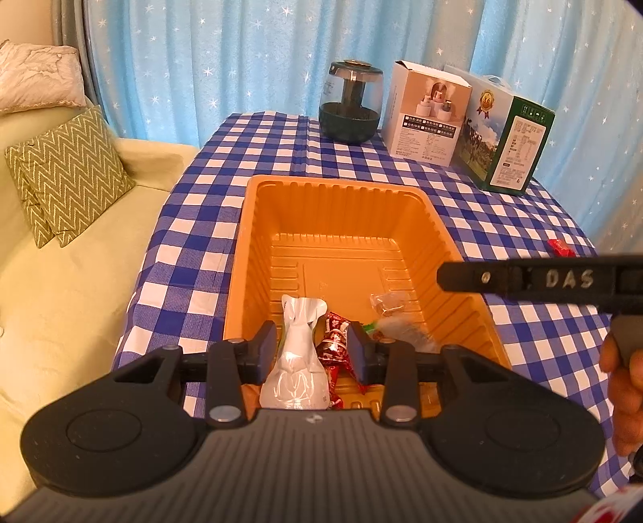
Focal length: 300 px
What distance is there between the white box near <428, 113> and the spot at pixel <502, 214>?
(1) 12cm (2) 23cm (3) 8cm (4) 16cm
(2) 23cm
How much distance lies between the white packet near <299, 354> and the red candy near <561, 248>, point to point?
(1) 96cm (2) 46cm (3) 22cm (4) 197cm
(2) 46cm
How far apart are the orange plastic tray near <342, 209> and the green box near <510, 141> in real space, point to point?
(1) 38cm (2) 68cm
(1) 38cm
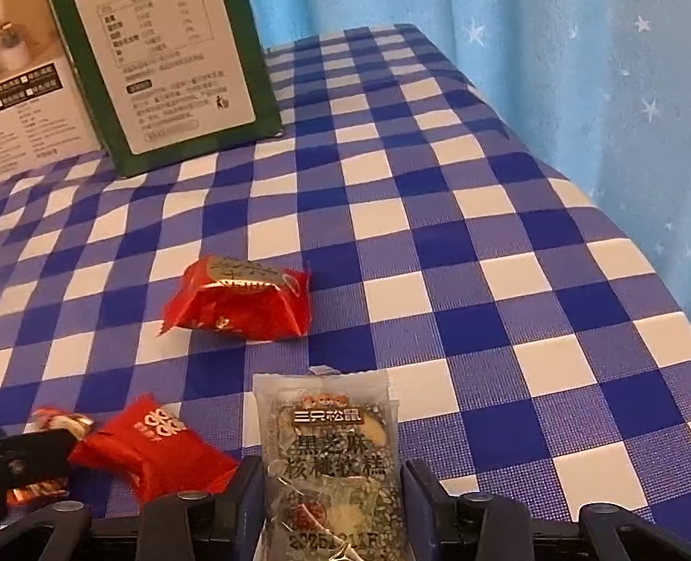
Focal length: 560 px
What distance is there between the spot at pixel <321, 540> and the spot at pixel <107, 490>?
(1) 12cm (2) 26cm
(1) 12cm
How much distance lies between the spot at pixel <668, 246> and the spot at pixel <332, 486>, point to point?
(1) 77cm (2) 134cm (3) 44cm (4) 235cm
(1) 77cm
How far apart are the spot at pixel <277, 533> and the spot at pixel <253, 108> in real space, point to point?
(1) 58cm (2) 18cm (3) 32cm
(3) 32cm
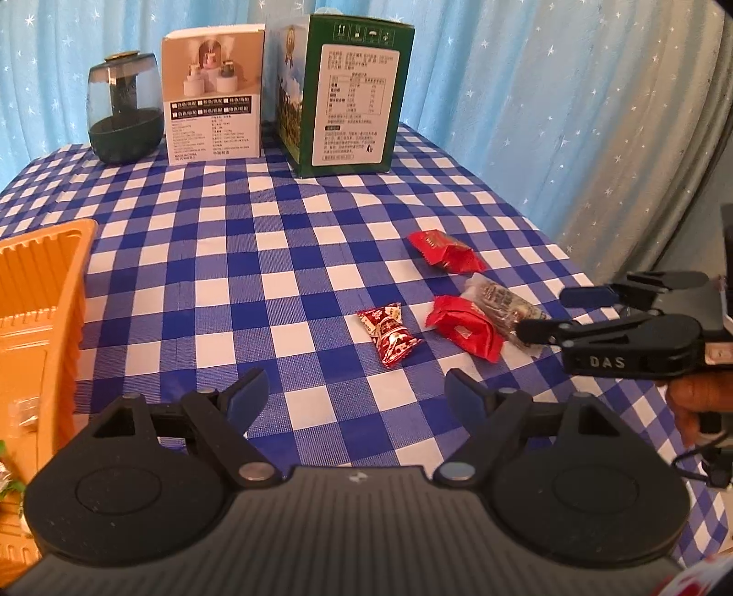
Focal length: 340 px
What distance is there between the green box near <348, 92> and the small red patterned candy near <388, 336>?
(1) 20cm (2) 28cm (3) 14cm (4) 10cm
(2) 28cm
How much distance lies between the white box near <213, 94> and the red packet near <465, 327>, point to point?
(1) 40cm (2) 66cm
(1) 40cm
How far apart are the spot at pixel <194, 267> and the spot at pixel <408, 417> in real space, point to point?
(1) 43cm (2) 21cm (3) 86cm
(2) 21cm
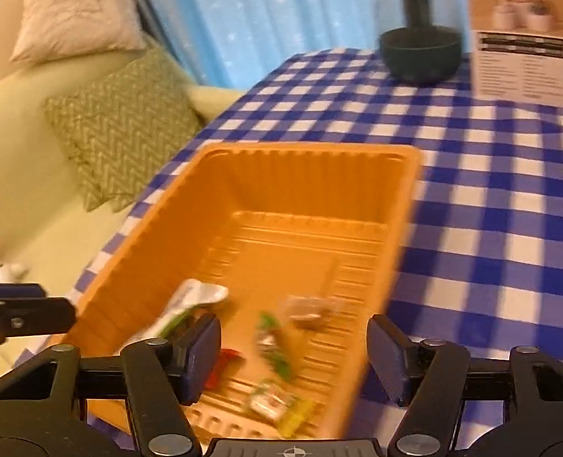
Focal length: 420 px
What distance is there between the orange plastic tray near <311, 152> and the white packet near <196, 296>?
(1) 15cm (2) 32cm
(1) 15cm
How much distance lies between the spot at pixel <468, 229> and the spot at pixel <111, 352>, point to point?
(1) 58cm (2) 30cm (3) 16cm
(2) 30cm
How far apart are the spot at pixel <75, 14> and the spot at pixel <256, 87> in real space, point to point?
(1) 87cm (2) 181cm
(1) 87cm
